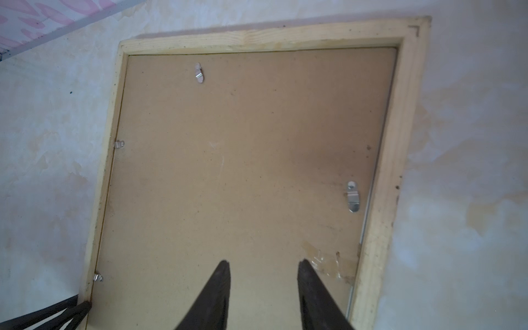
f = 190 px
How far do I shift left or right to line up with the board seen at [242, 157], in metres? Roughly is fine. 0.02m to the left
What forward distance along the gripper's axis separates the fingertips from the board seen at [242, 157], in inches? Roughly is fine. 4in
